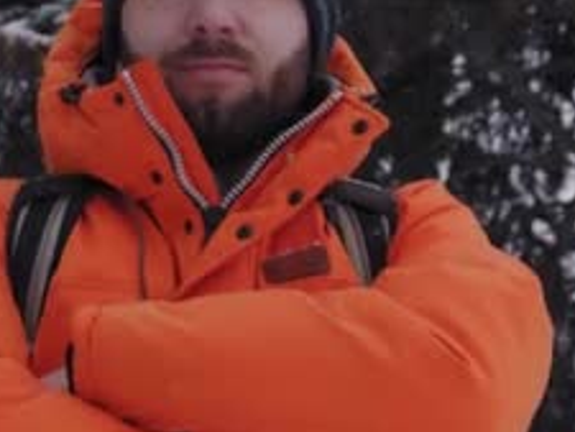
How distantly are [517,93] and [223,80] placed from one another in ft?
20.5

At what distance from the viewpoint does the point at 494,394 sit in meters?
2.05

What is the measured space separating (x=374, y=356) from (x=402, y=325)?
0.05 m

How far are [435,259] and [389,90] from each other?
21.8ft

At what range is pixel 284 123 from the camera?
7.49ft

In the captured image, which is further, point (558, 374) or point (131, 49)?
point (558, 374)

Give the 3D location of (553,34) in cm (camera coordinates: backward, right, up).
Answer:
(-947, 137, 94)

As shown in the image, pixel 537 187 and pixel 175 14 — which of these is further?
pixel 537 187

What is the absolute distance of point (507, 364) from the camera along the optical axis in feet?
6.82

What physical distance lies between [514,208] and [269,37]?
7.71 m

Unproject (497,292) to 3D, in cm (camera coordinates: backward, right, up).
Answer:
(-212, 24, -9)

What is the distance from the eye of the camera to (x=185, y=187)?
218 cm

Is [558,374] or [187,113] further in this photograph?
[558,374]

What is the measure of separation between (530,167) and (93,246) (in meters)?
7.94

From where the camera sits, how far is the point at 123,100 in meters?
2.18

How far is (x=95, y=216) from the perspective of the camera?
223cm

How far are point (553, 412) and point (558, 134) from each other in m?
2.67

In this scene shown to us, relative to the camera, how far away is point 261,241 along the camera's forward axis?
220 centimetres

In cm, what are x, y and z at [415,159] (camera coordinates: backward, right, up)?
(-896, 63, 28)

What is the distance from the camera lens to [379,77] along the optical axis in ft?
25.8

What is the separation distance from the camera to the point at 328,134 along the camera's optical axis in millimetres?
2190
